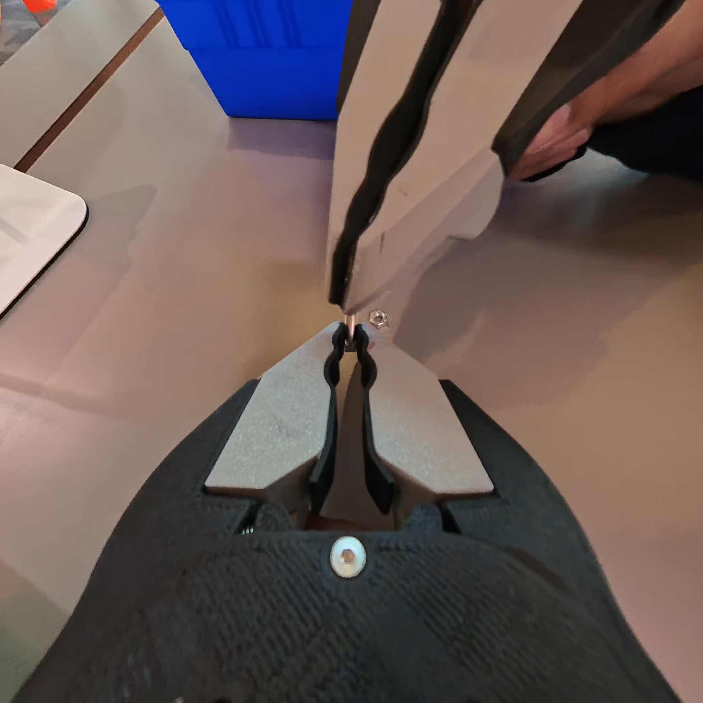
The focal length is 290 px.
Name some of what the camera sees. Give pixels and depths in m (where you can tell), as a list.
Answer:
- bench (190,304): 0.205 m
- bolt (350,318)

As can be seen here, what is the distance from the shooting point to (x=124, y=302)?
0.21m

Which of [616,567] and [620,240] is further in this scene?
[620,240]

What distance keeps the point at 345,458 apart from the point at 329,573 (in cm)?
11.3

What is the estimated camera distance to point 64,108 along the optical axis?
309 millimetres

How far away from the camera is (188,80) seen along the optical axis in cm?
29.7

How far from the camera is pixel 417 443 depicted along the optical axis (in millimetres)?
74

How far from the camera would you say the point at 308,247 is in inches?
8.22

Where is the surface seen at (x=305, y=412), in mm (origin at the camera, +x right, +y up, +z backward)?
(-13, -17, -83)

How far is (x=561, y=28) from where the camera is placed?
2.57 inches

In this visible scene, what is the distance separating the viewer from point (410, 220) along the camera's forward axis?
0.287 ft

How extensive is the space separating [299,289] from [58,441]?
0.580 ft

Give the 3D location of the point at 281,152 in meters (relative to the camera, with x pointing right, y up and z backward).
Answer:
(-0.059, 0.166, -0.245)

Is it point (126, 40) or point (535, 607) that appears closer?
point (535, 607)

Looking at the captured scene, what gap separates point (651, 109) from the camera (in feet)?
0.47

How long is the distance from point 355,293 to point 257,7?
22.1cm

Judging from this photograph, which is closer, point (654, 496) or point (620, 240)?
point (654, 496)

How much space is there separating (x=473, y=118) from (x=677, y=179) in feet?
0.72
